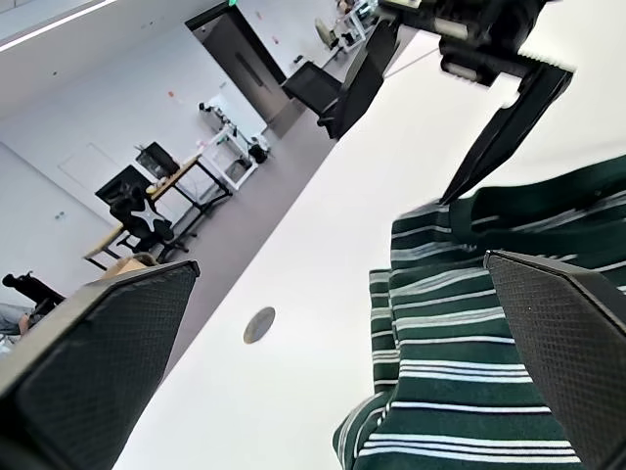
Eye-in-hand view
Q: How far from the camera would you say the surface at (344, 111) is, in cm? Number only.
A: 20.7
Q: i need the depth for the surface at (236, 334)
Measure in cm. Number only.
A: 40.6
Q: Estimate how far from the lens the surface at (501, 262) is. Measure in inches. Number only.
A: 3.6
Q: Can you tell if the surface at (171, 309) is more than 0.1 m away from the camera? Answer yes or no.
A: no
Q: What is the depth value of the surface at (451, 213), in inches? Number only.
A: 9.9
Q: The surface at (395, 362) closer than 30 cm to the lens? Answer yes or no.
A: yes
